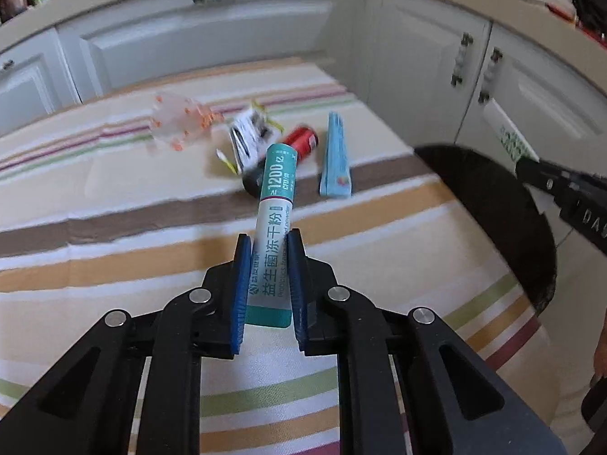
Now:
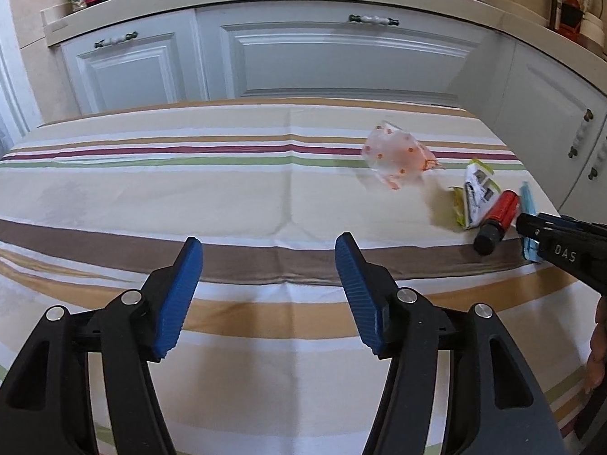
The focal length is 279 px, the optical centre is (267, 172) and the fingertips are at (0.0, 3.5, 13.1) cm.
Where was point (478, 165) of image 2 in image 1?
[256, 109]
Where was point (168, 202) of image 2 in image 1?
[13, 203]
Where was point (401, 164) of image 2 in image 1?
[182, 126]
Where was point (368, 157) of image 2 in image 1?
[153, 128]
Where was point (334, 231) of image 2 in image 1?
[113, 198]
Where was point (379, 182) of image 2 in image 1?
[164, 147]
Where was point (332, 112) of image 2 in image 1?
[149, 94]
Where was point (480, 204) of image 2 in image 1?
[256, 147]
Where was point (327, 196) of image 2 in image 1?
[115, 171]
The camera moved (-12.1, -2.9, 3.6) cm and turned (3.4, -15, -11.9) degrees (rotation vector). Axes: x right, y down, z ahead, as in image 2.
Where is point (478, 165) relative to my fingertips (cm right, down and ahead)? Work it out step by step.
Match in image 1: (256, 109)
Lens distortion: too large to triangulate
Estimated depth ≈ 18.7 cm
Right of the camera ≈ 17.9 cm
Down from the camera ≈ -0.6 cm
Offset = (right, down, depth) - fingertips = (17.9, -0.6, 18.7) - (0.0, 3.5, 13.1) = (17.9, -4.1, 5.6) cm
Between the fingers? no
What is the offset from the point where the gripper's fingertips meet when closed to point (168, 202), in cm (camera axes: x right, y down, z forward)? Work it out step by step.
Match in image 1: (13, 203)
Lens distortion: too large to triangulate
Estimated depth ≈ 21.8 cm
Right of the camera ≈ -8.2 cm
Down from the camera ≈ 2.5 cm
Offset = (right, down, depth) - fingertips = (-8.2, 2.5, 21.8) - (0.0, 3.5, 13.1) = (-8.2, -1.0, 8.7) cm
Between the fingers? no
